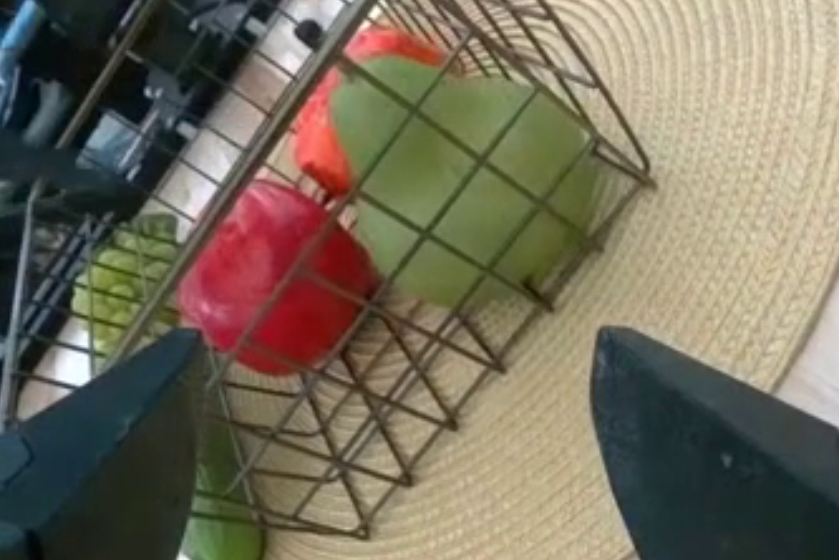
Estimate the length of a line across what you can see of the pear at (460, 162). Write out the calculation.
Physical size: about 7.2 cm
Edge pixels: (432, 300), (478, 78)
Apparent size = sqrt((478 - 432)^2 + (300 - 78)^2) = 227 px
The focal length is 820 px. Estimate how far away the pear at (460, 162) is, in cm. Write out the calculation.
Depth = focal length * physical size / apparent size = 820 * 7.2 / 227 = 26.0 cm
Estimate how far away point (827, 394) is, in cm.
18.7
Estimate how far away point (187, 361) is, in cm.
9.5
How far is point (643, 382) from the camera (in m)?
0.091
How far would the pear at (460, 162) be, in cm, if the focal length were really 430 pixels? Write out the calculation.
Depth = focal length * physical size / apparent size = 430 * 7.2 / 227 = 13.6 cm
